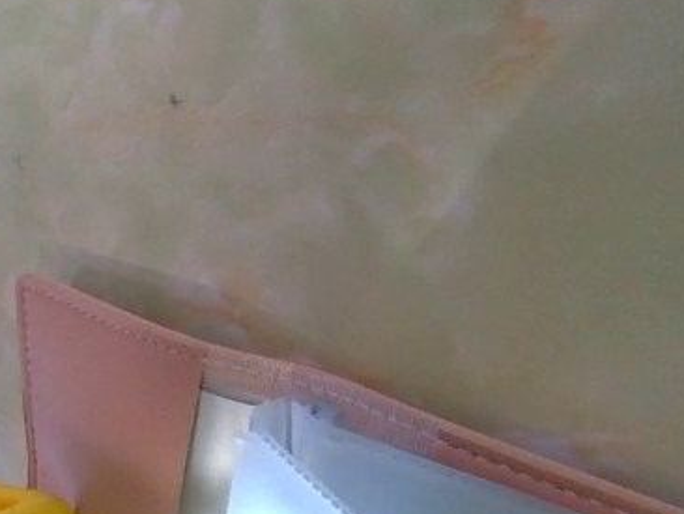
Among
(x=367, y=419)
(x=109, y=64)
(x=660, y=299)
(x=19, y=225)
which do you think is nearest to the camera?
(x=660, y=299)

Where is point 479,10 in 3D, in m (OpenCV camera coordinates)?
(0.019, -0.034, 0.106)

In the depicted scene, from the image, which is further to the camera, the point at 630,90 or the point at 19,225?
the point at 19,225

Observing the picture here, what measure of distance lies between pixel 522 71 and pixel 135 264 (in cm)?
8.4

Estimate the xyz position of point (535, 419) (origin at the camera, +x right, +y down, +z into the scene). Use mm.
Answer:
(27, 23, 105)

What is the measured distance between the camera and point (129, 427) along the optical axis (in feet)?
0.476

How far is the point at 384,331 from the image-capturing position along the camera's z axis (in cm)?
11.7

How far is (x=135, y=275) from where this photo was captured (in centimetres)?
14.7

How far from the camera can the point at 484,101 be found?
106 millimetres

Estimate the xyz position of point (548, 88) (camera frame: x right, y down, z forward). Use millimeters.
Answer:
(27, -22, 102)

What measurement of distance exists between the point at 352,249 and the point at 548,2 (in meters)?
0.045

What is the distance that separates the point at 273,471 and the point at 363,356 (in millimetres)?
27

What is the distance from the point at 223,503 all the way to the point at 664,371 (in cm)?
8.1

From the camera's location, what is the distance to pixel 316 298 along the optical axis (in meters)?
0.123

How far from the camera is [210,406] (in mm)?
135

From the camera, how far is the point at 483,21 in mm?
106

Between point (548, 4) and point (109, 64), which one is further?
point (109, 64)

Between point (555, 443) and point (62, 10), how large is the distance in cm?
13.0

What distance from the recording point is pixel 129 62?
144mm

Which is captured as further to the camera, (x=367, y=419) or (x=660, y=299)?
(x=367, y=419)

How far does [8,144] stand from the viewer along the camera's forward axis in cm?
16.8

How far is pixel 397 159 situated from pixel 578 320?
0.116ft

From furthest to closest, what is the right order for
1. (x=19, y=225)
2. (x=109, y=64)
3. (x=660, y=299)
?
1. (x=19, y=225)
2. (x=109, y=64)
3. (x=660, y=299)
